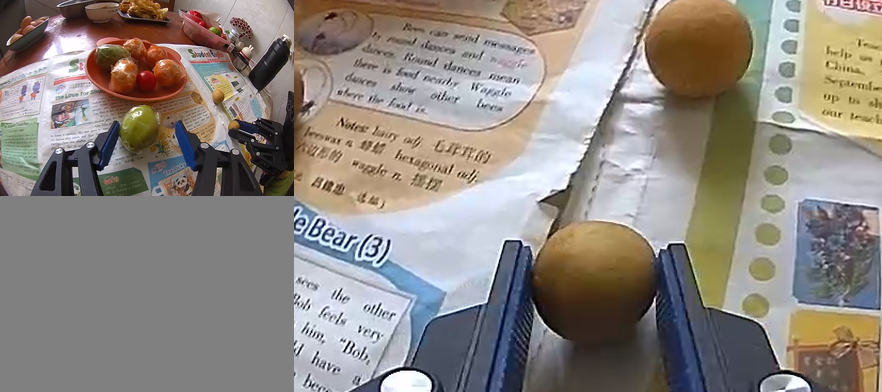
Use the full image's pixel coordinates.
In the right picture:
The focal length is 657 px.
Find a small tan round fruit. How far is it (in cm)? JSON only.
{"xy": [593, 281], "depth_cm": 11.1}
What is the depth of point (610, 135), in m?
0.159
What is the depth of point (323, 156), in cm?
16.3
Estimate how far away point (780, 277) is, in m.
0.131
